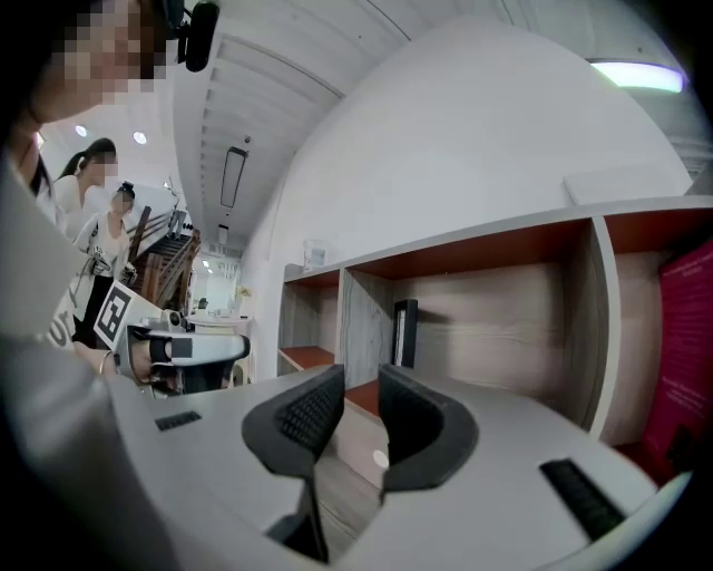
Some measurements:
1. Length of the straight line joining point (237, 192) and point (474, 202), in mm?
approximately 3250 mm
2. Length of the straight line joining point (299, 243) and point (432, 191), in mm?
approximately 686 mm
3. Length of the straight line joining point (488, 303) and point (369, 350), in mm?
approximately 217 mm
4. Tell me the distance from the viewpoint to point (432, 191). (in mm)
approximately 308 mm
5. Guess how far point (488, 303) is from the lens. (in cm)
approximately 22 cm
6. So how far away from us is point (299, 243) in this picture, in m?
approximately 0.82 m
